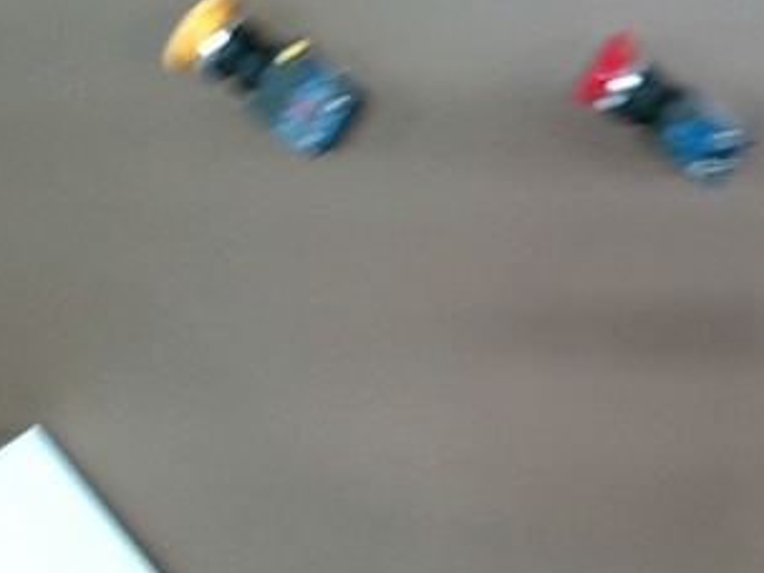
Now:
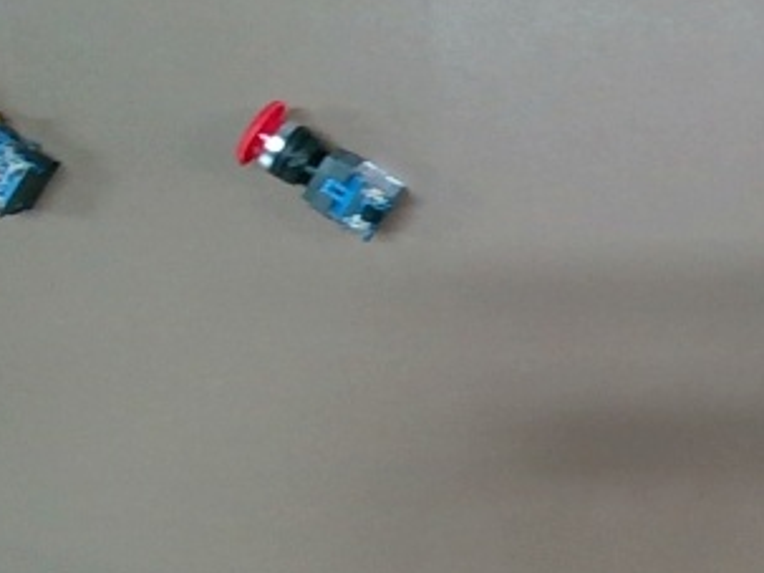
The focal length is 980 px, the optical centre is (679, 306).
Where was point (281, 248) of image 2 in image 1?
[602, 190]
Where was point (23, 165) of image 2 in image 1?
[341, 101]
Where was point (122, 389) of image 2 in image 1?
[427, 335]
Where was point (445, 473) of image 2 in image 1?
[756, 424]
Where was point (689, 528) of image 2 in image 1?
out of view
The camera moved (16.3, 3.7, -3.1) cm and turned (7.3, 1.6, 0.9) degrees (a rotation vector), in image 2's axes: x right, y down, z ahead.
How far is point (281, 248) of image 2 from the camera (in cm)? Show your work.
Same point in image 1: (602, 190)
Lens distortion: small
Without the rotation = (602, 190) rotated by (-7.3, -1.6, -0.9) degrees = (574, 317)
Parallax in x = 574 - 281 = 293 px
Pixels from centre = 574 - 679 = -105 px
Depth = (focal length × move right - pixels from centre × move ahead) / parallax = (980 × 16.3 - (-105) × (-3.1)) / 293 = (15974 - 325.5) / 293 = 15648.5 / 293 = 53.4 cm
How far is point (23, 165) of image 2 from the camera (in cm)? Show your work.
Same point in image 1: (341, 101)
Lens distortion: too large to triangulate
Depth by eye ≈ 49.0 cm
